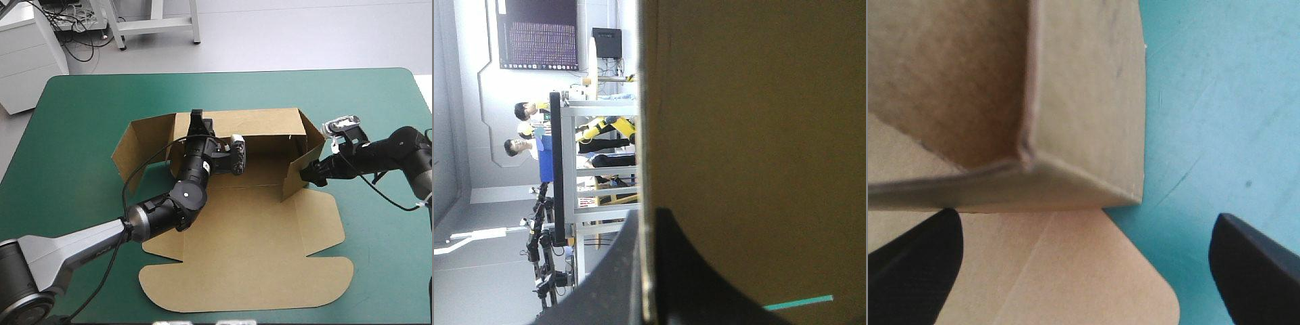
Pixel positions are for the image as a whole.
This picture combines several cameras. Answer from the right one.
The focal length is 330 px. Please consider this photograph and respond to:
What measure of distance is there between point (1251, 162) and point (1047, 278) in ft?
0.486

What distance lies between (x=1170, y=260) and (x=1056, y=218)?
7.7 centimetres

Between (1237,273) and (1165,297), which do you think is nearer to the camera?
(1237,273)

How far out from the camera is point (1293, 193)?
7.82 inches

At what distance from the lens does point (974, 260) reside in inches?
9.10

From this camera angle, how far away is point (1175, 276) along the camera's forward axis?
0.669 feet

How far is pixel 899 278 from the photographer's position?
84mm

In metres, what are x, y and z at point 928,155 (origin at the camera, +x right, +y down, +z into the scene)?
(-0.118, 0.007, 0.256)

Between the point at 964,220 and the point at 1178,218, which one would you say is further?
the point at 964,220

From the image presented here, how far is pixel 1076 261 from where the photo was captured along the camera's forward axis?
0.217 m

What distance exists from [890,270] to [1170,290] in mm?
167

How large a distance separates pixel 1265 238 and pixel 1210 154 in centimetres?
11.8

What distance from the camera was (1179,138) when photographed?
0.718ft

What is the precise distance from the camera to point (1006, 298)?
0.726 feet

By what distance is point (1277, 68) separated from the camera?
214 millimetres

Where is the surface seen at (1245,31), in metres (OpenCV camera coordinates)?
(0.108, -0.076, 0.223)

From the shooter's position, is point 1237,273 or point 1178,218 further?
point 1178,218
